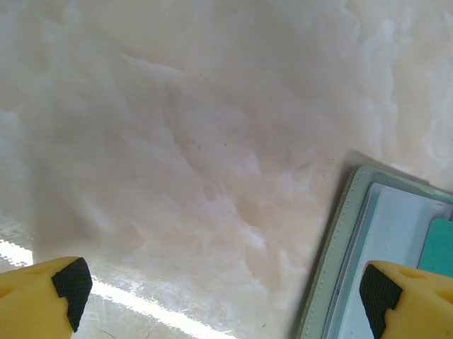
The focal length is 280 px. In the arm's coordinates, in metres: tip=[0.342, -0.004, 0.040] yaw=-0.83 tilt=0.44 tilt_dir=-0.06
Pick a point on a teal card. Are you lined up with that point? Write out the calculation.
Teal card: pixel (439, 244)
Where the gripper would land: (203, 241)
Gap right in the picture: about 0.128 m
Gap up in the picture: about -0.013 m
Picture right, in the arm's axes = (cos(yaw), sin(yaw)) = (cos(-0.83), sin(-0.83)) = (0.675, -0.738)
Picture up, in the arm's axes = (-sin(yaw), cos(yaw)) = (0.738, 0.675)
Move = gap right * picture right + gap up * picture up = 0.128 * (0.675, -0.738) + (-0.013) * (0.738, 0.675) = (0.077, -0.103) m
Goal = tip + move = (0.342, -0.004) + (0.077, -0.103) = (0.419, -0.107) m
Distance to move = sqrt(0.077^2 + (-0.103)^2) = 0.129 m
Lined up (within 0.02 m)? 0.129 >= 0.02, so no
